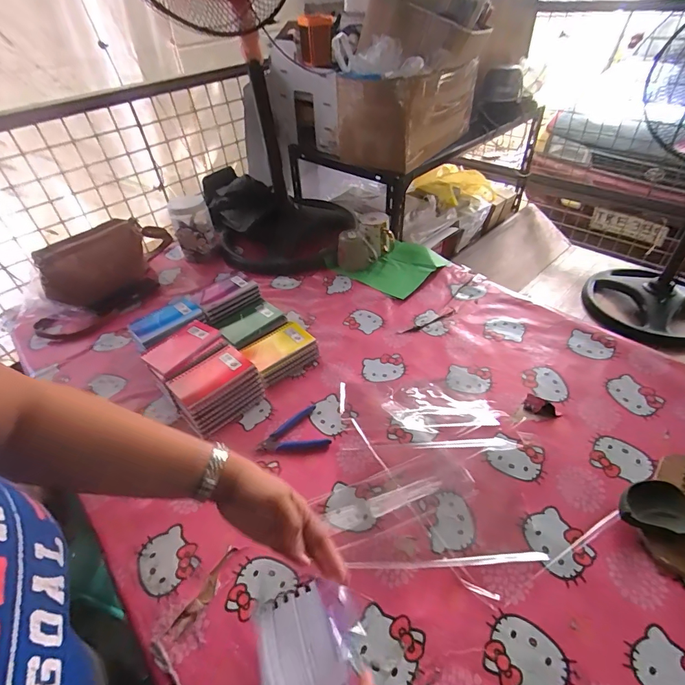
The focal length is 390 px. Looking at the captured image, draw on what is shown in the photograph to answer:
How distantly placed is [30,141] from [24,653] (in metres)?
1.06

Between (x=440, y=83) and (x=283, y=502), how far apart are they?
1.02 metres

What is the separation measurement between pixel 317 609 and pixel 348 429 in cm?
30.8

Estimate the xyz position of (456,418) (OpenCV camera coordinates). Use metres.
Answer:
(0.190, 0.127, 0.656)

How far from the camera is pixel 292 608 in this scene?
37.0 centimetres

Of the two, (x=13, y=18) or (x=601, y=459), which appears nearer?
(x=601, y=459)

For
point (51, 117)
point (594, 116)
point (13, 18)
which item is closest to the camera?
point (51, 117)

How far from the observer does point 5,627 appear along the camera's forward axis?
18.8 centimetres

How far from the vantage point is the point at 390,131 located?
0.94 m

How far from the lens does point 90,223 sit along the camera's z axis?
102.3 cm

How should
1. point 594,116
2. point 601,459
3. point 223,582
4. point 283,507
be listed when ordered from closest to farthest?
point 283,507 < point 223,582 < point 601,459 < point 594,116

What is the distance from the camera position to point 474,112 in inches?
47.17

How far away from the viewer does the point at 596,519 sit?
0.52 meters

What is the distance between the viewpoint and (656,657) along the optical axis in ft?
1.38

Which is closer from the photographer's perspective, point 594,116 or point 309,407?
point 309,407

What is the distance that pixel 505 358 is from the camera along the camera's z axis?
0.75 metres

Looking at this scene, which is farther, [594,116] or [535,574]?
[594,116]

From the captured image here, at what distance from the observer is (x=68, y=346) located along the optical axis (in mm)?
860

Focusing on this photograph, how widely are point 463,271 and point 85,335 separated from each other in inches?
35.29

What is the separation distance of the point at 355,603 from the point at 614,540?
33.8cm

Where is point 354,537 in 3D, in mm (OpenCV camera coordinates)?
(16, 264, 534)

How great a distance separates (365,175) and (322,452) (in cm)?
80.2

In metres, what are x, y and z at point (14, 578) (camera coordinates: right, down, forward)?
(-0.169, 0.121, 0.202)
